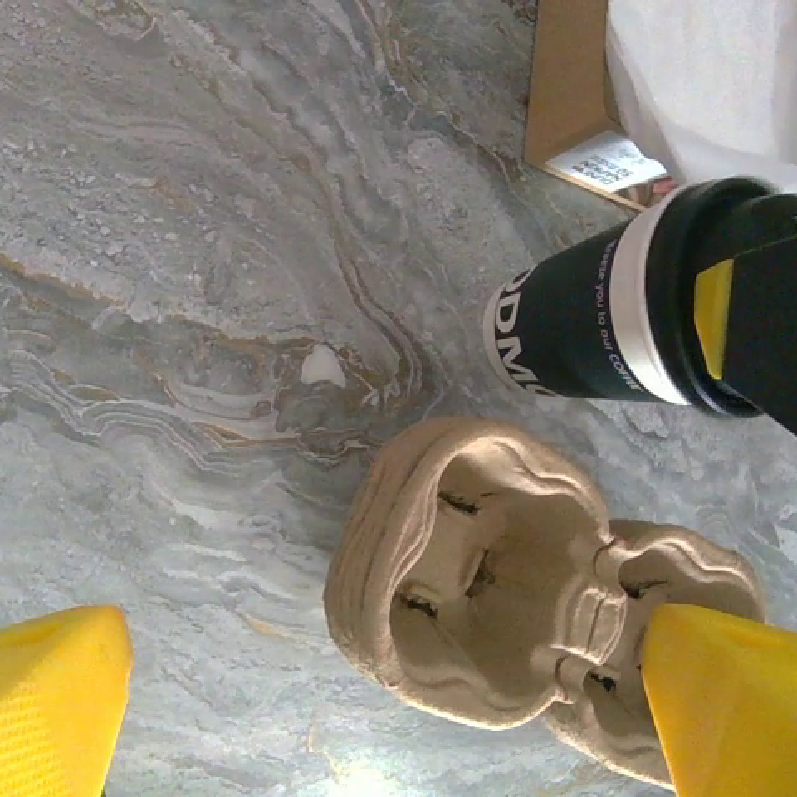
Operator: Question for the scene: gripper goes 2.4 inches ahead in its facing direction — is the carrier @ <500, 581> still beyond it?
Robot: Yes.
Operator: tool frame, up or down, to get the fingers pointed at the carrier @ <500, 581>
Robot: Shift down.
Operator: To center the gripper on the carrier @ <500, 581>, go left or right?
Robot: Confirmed: right.
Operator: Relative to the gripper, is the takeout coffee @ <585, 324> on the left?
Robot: No.
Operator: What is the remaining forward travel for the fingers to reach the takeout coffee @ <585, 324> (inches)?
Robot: 6.9 inches.
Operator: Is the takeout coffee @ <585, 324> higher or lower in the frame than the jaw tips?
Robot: The takeout coffee @ <585, 324> is higher in the frame.
